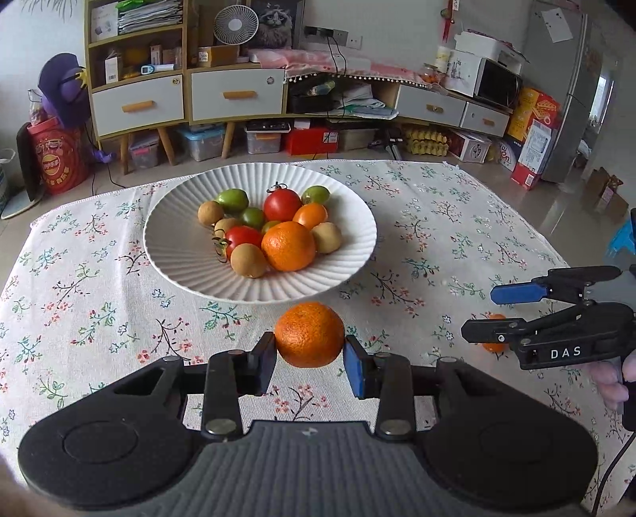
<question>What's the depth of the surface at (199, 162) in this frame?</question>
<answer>112.4 centimeters</answer>
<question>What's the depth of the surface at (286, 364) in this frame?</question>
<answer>20.6 centimeters</answer>
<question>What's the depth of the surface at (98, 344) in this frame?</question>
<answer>19.2 centimeters</answer>
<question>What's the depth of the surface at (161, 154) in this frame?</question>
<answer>106.8 centimeters</answer>
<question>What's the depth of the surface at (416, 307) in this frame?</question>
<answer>25.7 centimeters</answer>
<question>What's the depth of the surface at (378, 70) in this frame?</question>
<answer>106.3 centimeters</answer>
